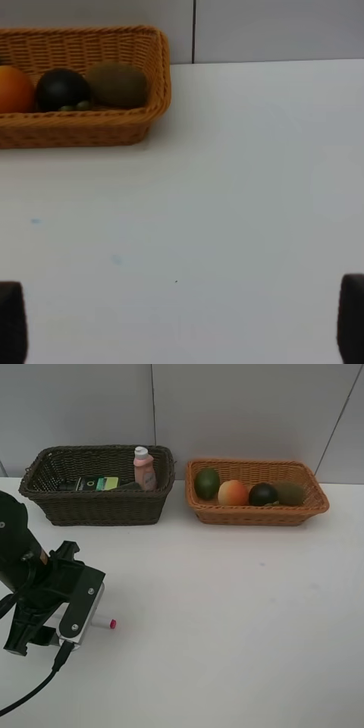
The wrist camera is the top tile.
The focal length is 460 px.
The orange-tan basket at (x=62, y=131) sits 510 millimeters from the camera.
Straight-line distance, point (x=218, y=338) to point (x=60, y=80): 327 millimeters.
The distance from the camera to point (x=337, y=116) comes out to 590 millimeters.
The camera depth at point (x=223, y=334) is 389 millimeters.
Relative to the camera, point (x=60, y=80) sits at a depth of 518 millimeters.
Measured from the camera, the farther of point (x=248, y=245) and point (x=351, y=344) is point (x=248, y=245).
The estimated distance from point (x=337, y=116) to the orange-tan basket at (x=62, y=131) is 341 millimeters.
